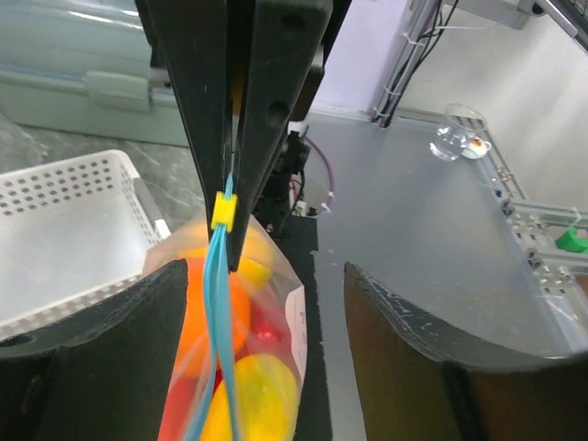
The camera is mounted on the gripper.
Which object, pixel 243,94 or pixel 5,183, has more distance to the camera?
a. pixel 5,183
b. pixel 243,94
a
From where the camera stands, is pixel 387,385 or pixel 178,315 closer?
a. pixel 178,315
b. pixel 387,385
b
Estimate depth: pixel 92,339.
a. 7.5 cm
b. 4.7 cm
a
Range to pixel 263,26?
a. 17.0 cm
b. 11.4 cm
c. 25.5 cm
d. 38.1 cm
b
Say how far pixel 387,385 is from pixel 5,183.
a. 55.7 cm
b. 13.5 cm
c. 113.2 cm
d. 27.4 cm
a
Measure how far pixel 92,339 and pixel 400,410 are from each other.
a. 11.3 cm
b. 20.4 cm
c. 6.2 cm
d. 36.9 cm
c
